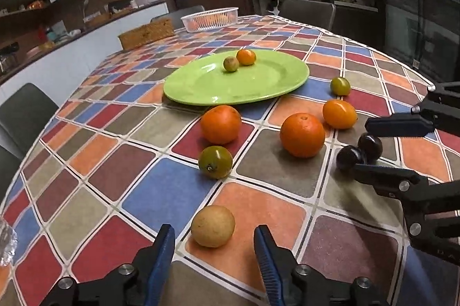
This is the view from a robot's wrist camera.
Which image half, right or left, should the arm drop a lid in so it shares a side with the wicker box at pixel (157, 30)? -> left
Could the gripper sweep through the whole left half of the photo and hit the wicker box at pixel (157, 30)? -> yes
